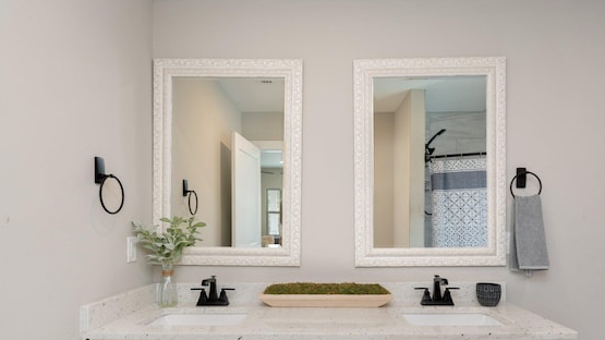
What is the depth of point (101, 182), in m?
1.533
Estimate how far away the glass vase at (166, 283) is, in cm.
192.4
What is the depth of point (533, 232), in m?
1.938
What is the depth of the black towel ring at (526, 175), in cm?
198.8
